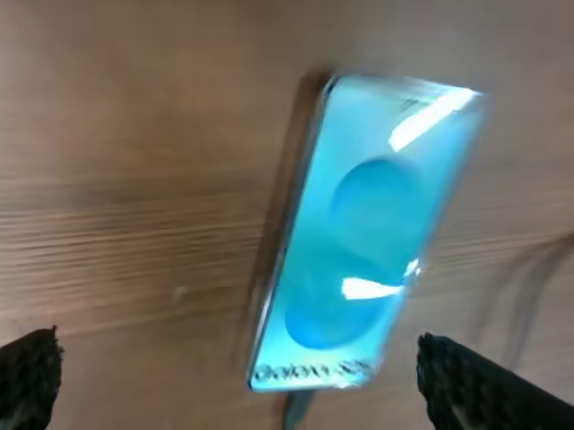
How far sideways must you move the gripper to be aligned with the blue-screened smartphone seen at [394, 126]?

right: 54 mm

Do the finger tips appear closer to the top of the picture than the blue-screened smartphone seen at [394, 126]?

no

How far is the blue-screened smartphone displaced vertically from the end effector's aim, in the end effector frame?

up: 40 mm

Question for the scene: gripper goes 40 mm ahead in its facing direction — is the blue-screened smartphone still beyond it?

yes

